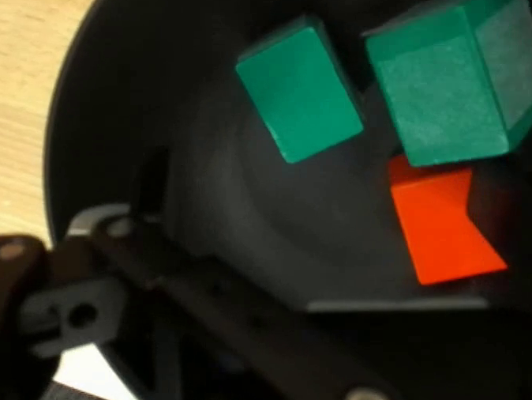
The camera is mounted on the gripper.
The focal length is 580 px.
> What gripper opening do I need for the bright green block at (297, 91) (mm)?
Approx. 28 mm
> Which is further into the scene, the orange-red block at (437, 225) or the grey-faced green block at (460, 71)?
The orange-red block
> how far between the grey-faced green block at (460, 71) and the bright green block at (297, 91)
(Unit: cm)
Approx. 4.8 cm
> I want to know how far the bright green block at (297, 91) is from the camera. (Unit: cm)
Approx. 17.4 cm
